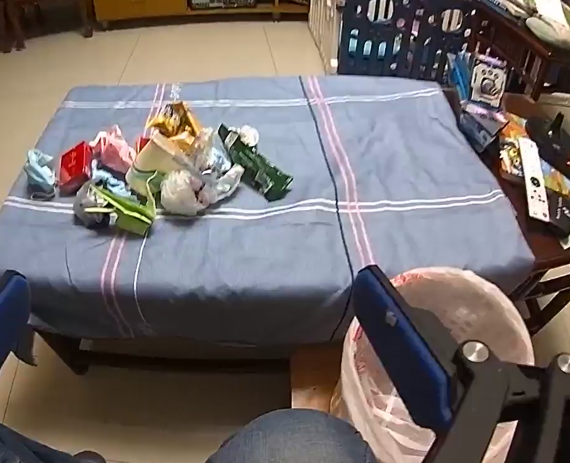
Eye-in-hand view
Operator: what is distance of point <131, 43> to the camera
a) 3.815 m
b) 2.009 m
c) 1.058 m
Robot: b) 2.009 m
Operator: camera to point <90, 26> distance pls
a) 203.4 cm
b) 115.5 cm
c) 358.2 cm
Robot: a) 203.4 cm
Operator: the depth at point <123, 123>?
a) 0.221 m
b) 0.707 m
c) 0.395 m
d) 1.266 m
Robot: b) 0.707 m
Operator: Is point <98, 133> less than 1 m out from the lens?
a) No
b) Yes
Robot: b) Yes
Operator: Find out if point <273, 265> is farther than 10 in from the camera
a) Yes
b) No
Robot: a) Yes
